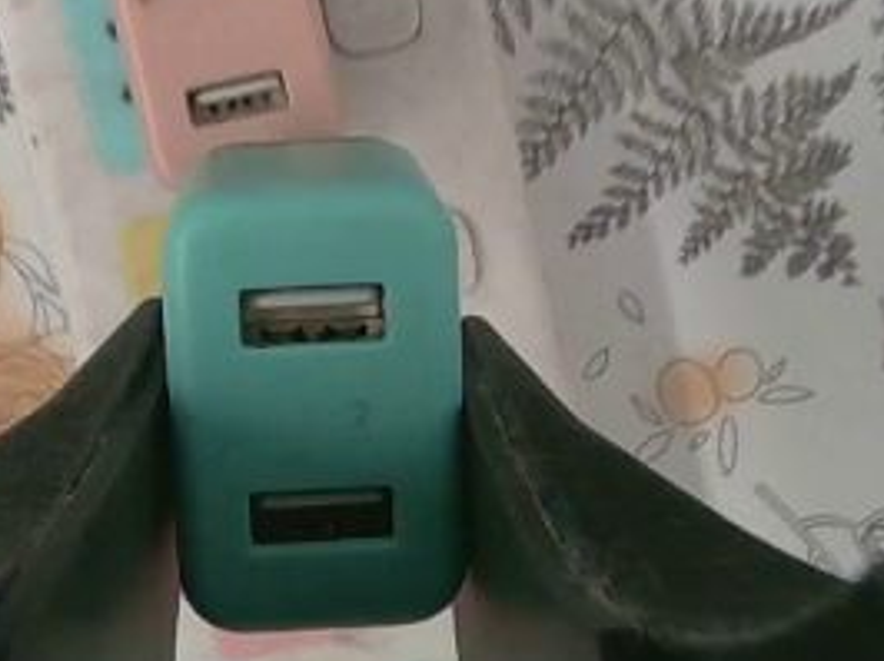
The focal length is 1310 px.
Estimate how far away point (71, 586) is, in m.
0.084
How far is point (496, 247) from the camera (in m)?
0.212
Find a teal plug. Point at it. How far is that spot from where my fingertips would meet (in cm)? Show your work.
Where the fingertips would meet: at (320, 339), depth: about 14.9 cm
Teal plug: at (310, 250), depth: about 11.3 cm
Forward = object depth - fingertip depth = 11.3 - 14.9 = -3.6 cm
Right of the fingertips: about 0.0 cm
Down from the fingertips: about -1.2 cm
Distance = sqrt(forward^2 + right^2 + down^2) = sqrt((-3.6)^2 + 0.0^2 + (-1.2)^2) = 3.8 cm
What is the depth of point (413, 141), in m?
0.210
